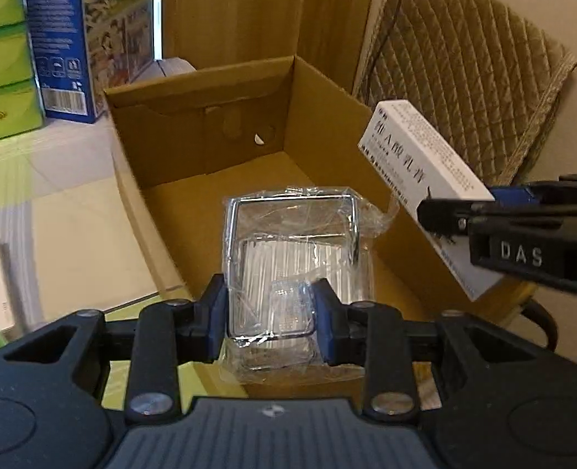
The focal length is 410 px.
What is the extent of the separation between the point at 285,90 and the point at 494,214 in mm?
335

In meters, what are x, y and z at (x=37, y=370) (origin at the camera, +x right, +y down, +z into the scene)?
(-0.046, 0.027, 0.064)

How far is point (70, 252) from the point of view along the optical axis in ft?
1.20

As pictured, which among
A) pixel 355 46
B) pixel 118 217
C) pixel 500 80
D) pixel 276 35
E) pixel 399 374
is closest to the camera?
pixel 399 374

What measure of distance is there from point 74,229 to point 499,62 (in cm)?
68.6

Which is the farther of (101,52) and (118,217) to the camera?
(101,52)

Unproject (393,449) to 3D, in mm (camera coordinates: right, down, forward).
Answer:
(16, 32, 54)

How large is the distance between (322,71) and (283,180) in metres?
0.54

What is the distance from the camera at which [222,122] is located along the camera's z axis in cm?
42.4

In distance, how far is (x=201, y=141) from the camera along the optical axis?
0.43 meters

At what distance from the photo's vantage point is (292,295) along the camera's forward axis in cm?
15.3

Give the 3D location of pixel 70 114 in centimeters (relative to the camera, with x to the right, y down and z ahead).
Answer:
(-30.4, -16.1, 49.8)

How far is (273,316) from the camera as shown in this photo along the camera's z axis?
5.96 inches

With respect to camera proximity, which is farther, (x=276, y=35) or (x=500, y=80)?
(x=276, y=35)

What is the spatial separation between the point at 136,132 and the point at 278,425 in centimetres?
37.3

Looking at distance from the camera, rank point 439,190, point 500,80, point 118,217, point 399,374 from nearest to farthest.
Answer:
point 399,374 < point 439,190 < point 118,217 < point 500,80

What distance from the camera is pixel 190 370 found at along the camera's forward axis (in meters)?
0.31

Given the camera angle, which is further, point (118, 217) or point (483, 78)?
point (483, 78)

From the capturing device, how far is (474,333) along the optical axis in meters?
0.09

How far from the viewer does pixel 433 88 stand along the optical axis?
0.73 meters

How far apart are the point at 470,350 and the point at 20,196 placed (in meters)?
0.47

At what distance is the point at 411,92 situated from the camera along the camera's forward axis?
0.78m

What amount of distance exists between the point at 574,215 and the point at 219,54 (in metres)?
0.73
